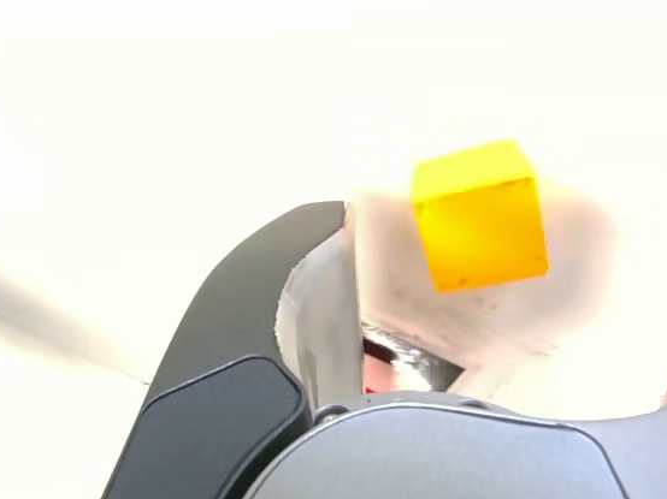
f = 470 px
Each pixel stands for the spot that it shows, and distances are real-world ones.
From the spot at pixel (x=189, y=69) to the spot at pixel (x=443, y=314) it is 147 millimeters.
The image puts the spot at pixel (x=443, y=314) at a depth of 210 millimeters.
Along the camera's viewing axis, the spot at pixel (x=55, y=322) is 272 millimeters out.
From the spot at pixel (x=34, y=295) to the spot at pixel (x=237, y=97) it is 174 millimeters.
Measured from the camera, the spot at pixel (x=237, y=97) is 184 millimeters away.
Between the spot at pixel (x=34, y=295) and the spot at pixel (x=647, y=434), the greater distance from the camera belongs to the spot at pixel (x=34, y=295).
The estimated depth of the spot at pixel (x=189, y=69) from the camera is 183 millimeters.
